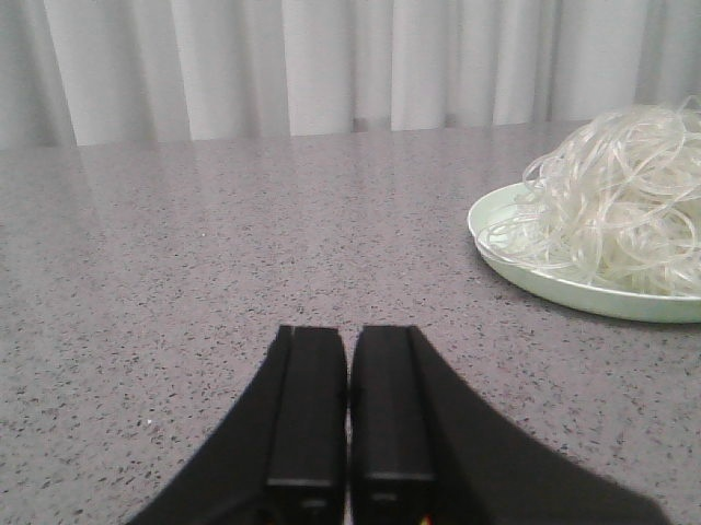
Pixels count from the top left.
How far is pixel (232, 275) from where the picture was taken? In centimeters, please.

The depth is 35 centimeters.

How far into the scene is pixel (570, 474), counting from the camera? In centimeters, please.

Its depth is about 7 centimeters.

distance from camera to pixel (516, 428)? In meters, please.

0.08 meters from the camera.

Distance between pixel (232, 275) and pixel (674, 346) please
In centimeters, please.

About 25 centimeters apart.

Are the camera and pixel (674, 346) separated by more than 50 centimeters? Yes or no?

no

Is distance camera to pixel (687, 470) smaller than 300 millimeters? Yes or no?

yes

